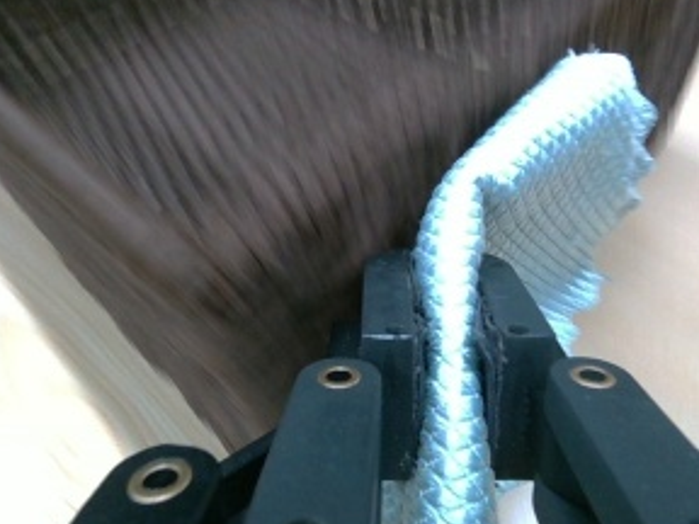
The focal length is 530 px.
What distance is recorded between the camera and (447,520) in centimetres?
7.4

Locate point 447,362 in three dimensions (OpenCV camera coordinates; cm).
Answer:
(1.6, 1.6, 8.5)

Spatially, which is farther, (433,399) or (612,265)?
(612,265)

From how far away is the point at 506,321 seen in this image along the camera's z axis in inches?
3.09

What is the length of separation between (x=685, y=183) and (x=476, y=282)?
0.21 metres

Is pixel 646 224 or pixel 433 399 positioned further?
pixel 646 224

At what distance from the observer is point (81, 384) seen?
221 millimetres

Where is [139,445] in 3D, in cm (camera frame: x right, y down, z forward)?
(-7.7, 6.7, 20.0)

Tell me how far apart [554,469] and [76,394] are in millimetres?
204

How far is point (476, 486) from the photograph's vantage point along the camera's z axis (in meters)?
0.08

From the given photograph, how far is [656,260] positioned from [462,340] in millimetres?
175

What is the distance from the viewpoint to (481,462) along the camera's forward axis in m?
0.08

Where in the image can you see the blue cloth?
(537, 197)

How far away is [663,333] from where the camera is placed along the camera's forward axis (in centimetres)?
19.6

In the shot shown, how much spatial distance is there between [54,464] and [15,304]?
0.09 m

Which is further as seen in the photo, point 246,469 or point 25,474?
point 25,474

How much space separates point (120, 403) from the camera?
213 millimetres

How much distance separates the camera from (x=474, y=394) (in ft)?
0.27
